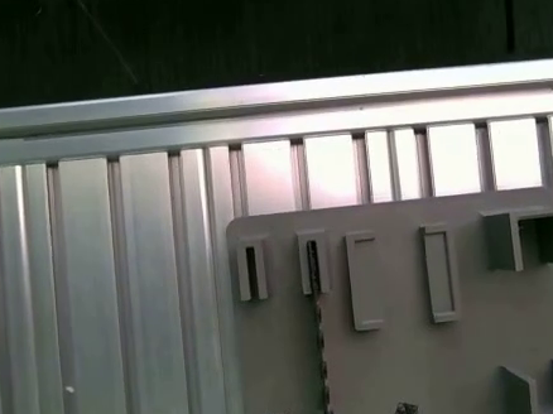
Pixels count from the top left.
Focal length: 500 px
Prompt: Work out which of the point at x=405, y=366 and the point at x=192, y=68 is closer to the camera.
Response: point at x=405, y=366

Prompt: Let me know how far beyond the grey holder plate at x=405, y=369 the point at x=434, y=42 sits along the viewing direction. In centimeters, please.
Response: 82

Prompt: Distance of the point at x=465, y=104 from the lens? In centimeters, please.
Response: 32

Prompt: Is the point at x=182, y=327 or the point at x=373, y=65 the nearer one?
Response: point at x=182, y=327

